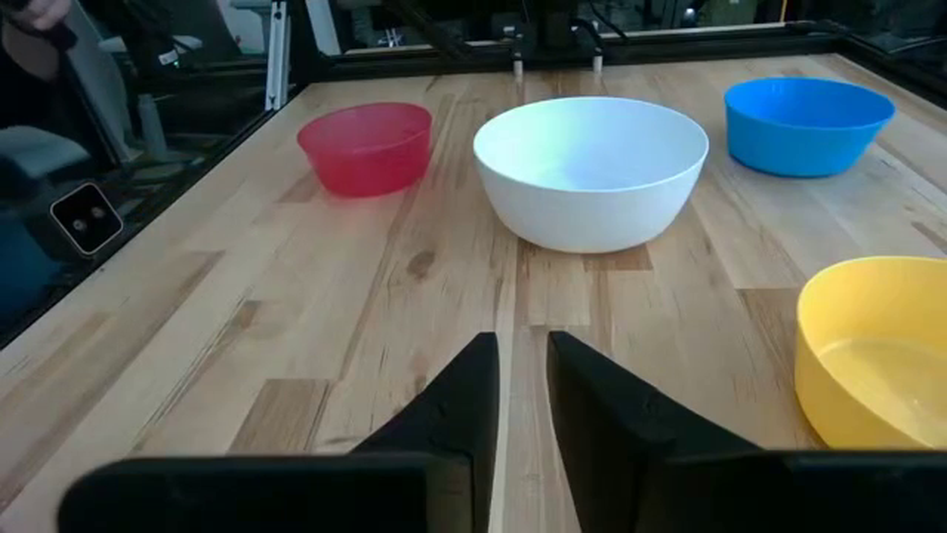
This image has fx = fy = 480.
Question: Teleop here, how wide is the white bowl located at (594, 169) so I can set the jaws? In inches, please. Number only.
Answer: 5.6

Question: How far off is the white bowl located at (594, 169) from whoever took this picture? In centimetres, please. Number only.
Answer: 40.3

